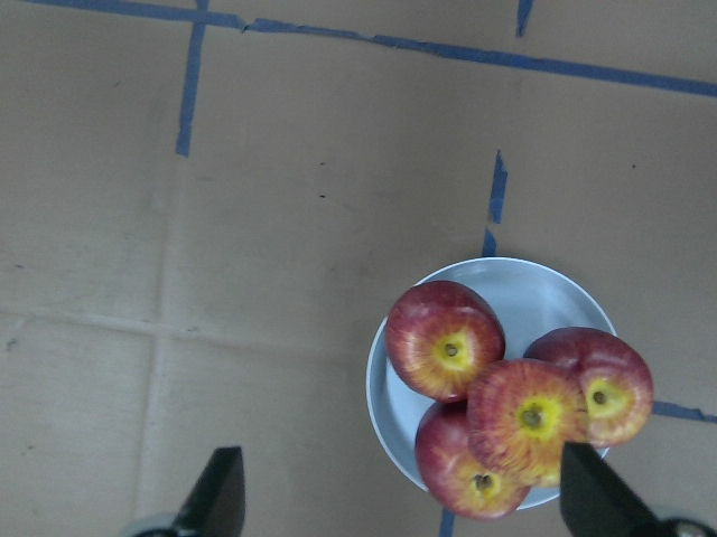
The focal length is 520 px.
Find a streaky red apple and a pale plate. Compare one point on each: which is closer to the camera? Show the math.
Streaky red apple: pixel (444, 332), depth ≈ 31.0 cm
Pale plate: pixel (533, 301), depth ≈ 37.5 cm
Depths: 31.0 < 37.5
Closer to the camera: streaky red apple
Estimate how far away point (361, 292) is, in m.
0.381
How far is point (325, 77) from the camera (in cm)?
37.3
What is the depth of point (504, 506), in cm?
31.8
